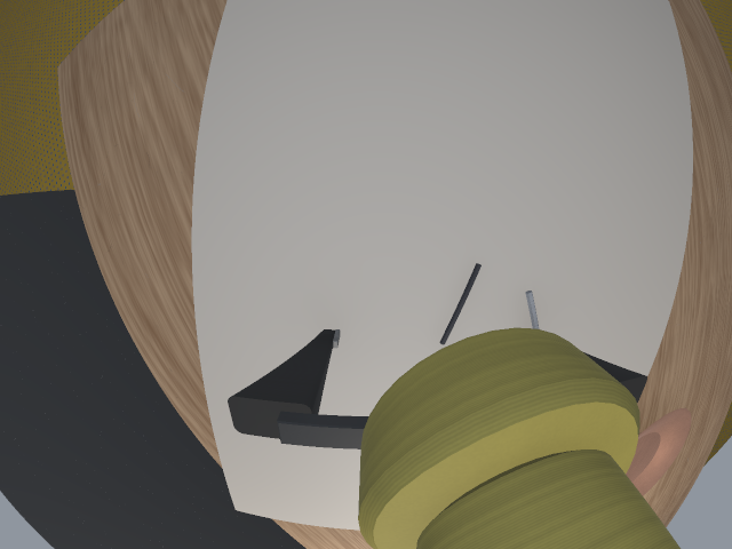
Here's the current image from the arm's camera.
Say whether the plate at [658, 448] sits closer to the lens than the spot at [375, 240] does. Return a boolean.
Answer: false
Say whether the spot at [62, 426] sits closer to the lens than the spot at [466, 257] does. Return a boolean.
Answer: false
Say whether the spot at [658, 342] sits closer to the lens than the spot at [195, 501] does. Return a boolean.
Answer: true
Say whether the spot at [703, 349] sits closer to the lens than the spot at [103, 125] does. Return a boolean.
Answer: false
How far off is the plate at [658, 448] from the spot at [195, 501], in mm? A rough figure will do. Write numbers in words.
Answer: six hundred seventy-eight millimetres
What is the true 3D distance from the spot at [103, 125] to the spot at [466, 257], in mm? A rough figure will do. Write numbers in words.
Answer: two hundred fifty-four millimetres
